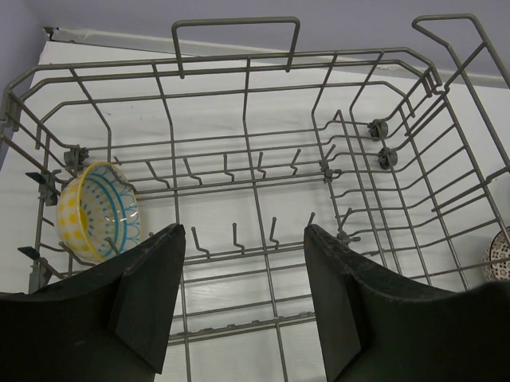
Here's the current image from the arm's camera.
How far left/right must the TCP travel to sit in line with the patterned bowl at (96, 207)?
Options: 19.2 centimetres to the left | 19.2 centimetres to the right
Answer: 19.2 centimetres to the left
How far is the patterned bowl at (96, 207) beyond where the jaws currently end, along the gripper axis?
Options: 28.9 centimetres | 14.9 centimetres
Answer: 14.9 centimetres
